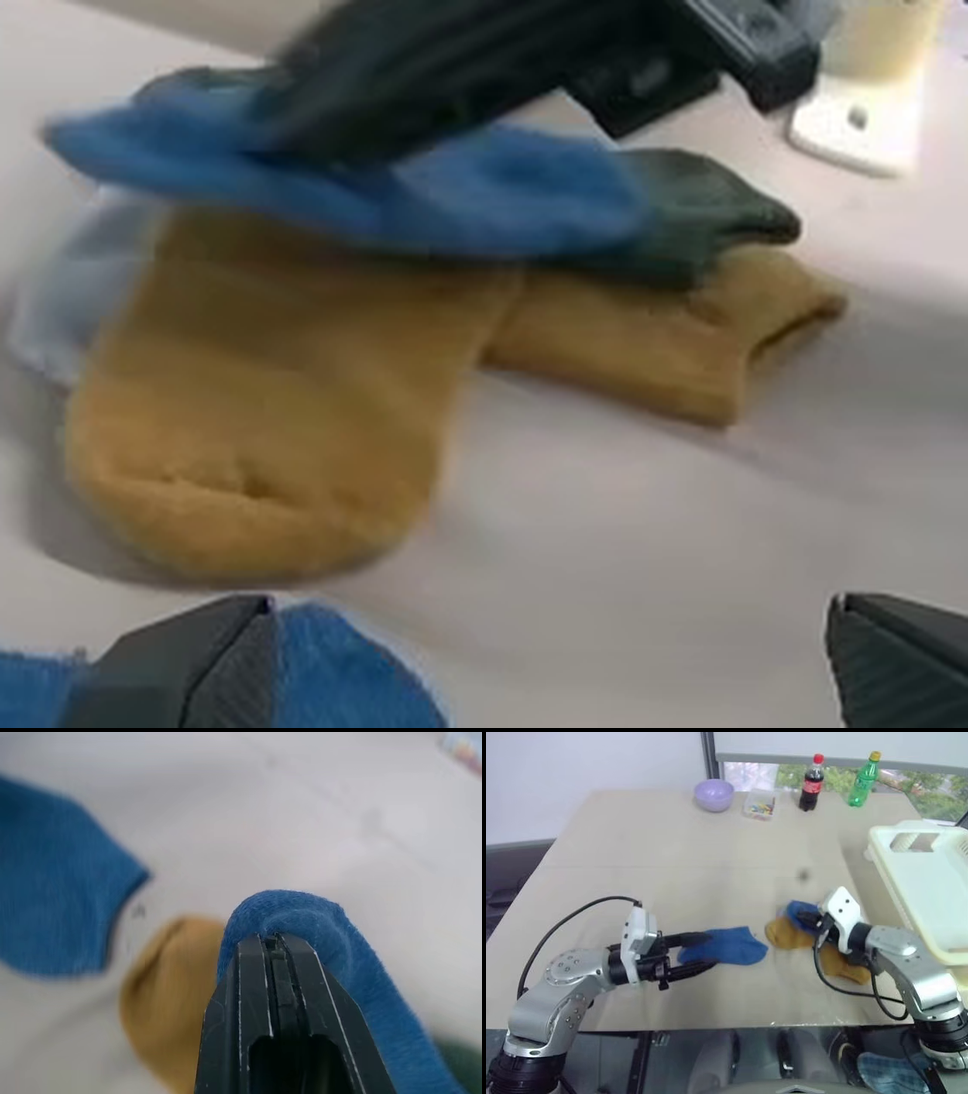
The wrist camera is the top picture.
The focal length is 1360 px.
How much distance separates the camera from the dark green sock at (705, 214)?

approximately 36.8 centimeters

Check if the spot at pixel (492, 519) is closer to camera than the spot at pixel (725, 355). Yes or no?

yes

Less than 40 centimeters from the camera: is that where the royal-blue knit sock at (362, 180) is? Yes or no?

yes

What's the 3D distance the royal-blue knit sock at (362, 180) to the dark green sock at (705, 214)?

approximately 11.2 centimeters

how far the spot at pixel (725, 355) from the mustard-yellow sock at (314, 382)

approximately 10.9 centimeters

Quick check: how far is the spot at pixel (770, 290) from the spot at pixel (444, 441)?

approximately 12.3 centimeters

